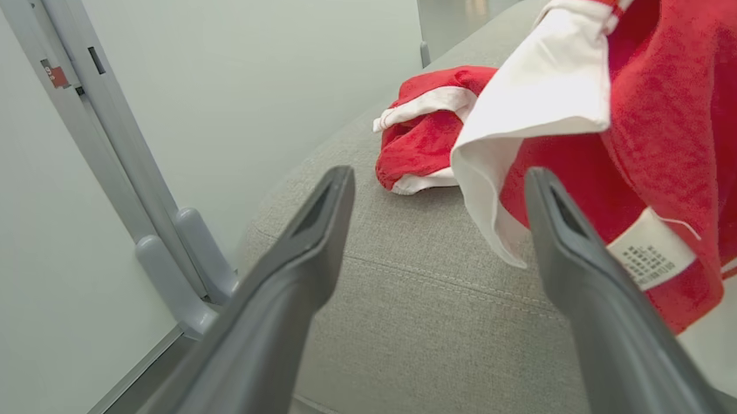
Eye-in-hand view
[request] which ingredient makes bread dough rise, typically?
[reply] Yeast
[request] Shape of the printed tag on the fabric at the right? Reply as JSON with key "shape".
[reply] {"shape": "rectangular"}
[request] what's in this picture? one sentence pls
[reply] Two grey gripper fingers reach over a grey fabric surface with red and white cloth items on it, next to a pale panel.
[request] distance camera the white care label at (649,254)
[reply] 5.5 inches
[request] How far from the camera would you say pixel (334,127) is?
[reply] 39.0 inches
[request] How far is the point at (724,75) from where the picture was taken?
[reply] 4.6 inches
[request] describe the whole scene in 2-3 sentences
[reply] A gripper's two grey fingers extend over a rounded, grey upholstered surface. Red fabric with white trim hangs close to the right finger, and a smaller red and white bundle lies further back. On the left there are pale panels with metal frame edges and rounded grey feet.
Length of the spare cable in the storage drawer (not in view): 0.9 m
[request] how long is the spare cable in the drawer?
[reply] The spare cable is 0.9 m long.
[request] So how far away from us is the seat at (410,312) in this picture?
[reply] 13.8 inches
